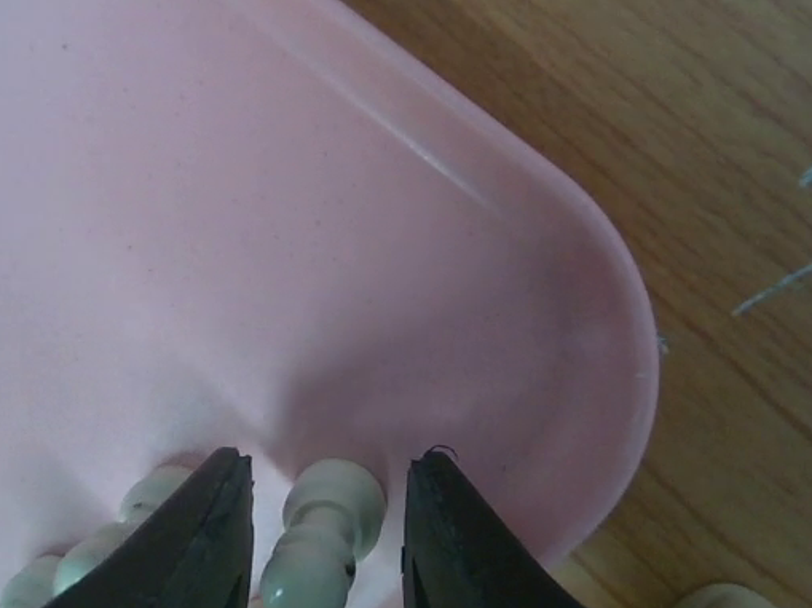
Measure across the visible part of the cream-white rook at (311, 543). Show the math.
Actual size ≈ 1.1 cm
Edges: (284, 530), (354, 564)
Size in the image = √((354 - 284)² + (564 - 530)²) = 78 px
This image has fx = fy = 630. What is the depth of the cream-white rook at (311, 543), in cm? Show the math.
Distance = focal length · actual size / size in the image = 630 · 1.1 / 78 = 8.9 cm
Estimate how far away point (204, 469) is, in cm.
8.1
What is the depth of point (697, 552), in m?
0.092
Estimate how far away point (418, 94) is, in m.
0.086
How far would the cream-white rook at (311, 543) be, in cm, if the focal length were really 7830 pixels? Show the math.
Distance = focal length · actual size / size in the image = 7830 · 1.1 / 78 = 110.4 cm
